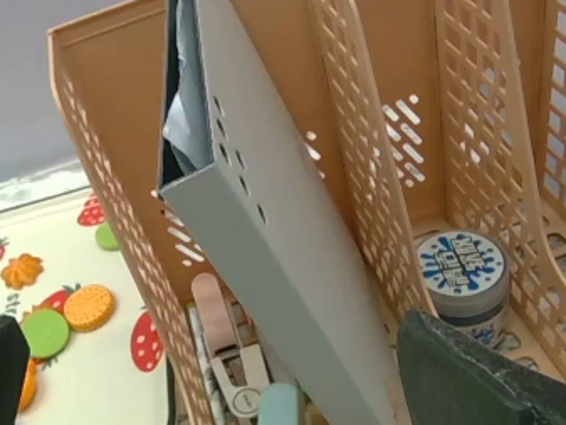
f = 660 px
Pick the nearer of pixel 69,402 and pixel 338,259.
pixel 338,259
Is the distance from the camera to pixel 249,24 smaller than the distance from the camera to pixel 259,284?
no
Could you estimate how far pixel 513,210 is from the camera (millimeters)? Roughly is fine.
about 448 mm
